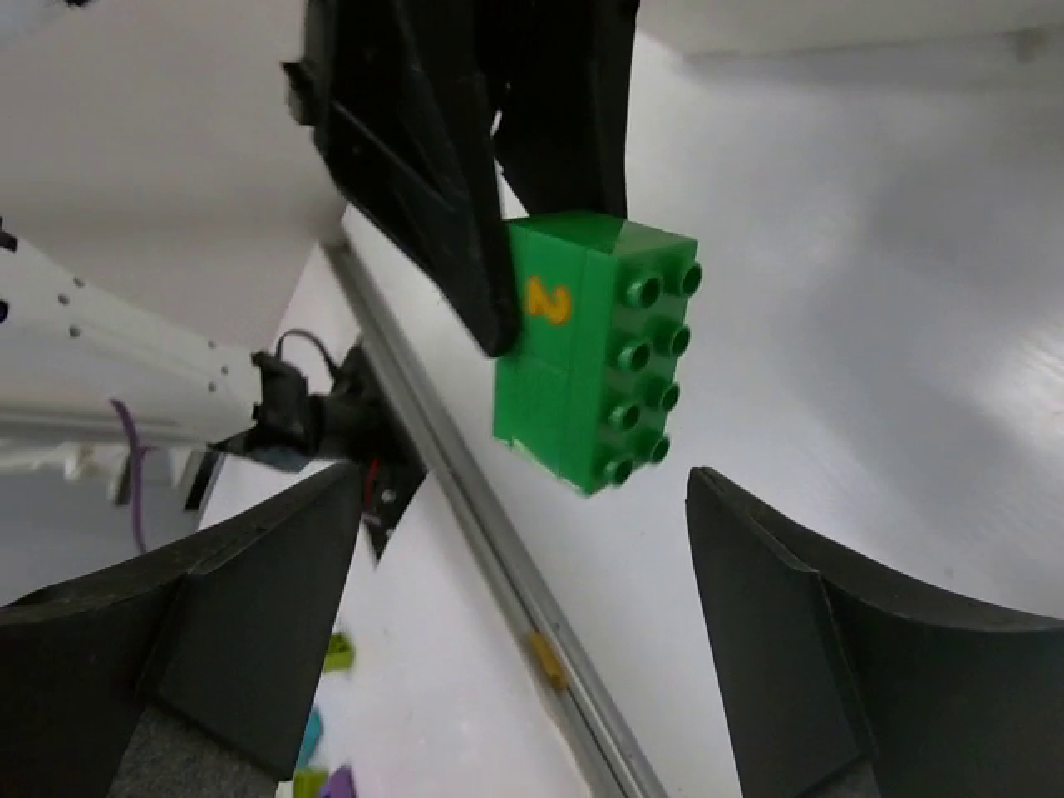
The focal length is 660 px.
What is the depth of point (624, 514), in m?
0.399
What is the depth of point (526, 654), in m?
0.440
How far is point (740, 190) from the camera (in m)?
0.366
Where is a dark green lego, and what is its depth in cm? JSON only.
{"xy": [586, 386], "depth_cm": 15.8}
